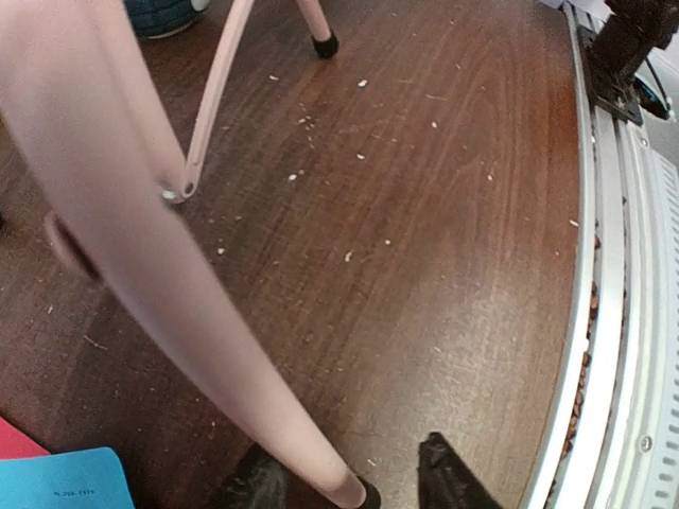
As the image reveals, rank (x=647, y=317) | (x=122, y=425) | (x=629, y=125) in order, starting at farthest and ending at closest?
(x=629, y=125), (x=647, y=317), (x=122, y=425)

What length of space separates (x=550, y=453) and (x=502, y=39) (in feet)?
1.229

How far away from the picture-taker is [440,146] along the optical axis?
0.741 ft

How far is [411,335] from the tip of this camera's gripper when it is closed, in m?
0.089

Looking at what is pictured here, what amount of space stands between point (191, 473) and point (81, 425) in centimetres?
6.9

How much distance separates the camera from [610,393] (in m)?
0.166

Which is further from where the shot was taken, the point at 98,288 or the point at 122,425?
the point at 98,288

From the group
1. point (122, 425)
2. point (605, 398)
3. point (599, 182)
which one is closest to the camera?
point (122, 425)

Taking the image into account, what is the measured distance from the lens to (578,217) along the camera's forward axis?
8.42 inches

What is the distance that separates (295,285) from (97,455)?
0.450ft

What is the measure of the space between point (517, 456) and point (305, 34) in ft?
1.154

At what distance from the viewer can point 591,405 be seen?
16.3 centimetres

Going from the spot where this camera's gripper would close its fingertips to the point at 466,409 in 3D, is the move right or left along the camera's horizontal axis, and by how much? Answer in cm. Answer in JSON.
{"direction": "right", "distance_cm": 5.7}

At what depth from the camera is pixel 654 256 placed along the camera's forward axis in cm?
20.5

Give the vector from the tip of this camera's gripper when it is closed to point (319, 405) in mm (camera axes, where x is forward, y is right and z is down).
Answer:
(65, -15, 12)

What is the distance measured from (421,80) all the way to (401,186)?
113 mm

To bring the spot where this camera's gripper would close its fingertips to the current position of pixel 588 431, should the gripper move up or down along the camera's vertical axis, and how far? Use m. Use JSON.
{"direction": "down", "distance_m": 0.041}

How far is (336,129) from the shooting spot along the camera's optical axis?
0.738 feet

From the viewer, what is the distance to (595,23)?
381 mm

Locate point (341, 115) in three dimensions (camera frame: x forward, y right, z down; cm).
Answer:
(23.1, -0.5, -10.4)

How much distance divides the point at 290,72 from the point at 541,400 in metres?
0.281

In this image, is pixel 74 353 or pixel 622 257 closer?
pixel 74 353

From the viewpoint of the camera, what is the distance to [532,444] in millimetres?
155

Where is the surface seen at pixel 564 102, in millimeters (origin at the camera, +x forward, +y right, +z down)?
(268, 202, -152)

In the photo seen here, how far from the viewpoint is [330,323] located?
17.4 centimetres

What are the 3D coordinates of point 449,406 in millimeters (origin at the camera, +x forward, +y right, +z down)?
(162, 49, 69)

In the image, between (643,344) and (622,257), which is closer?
(643,344)
